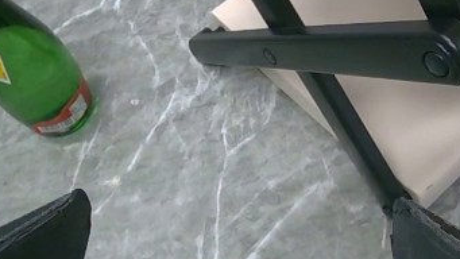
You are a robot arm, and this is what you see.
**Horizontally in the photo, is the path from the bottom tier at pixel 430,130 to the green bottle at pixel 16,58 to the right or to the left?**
left

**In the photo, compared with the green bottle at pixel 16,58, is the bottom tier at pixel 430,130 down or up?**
down

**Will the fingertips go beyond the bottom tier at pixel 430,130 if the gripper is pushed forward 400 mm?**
yes

